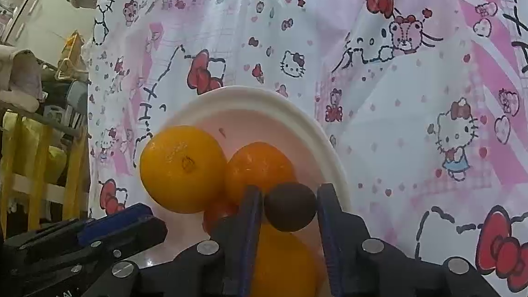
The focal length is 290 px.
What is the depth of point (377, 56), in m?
0.167
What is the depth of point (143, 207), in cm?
18.2
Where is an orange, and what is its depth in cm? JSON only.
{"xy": [271, 281], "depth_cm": 11.6}
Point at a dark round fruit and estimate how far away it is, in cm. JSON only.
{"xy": [289, 207], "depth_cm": 11.2}
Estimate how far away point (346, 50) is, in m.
0.177
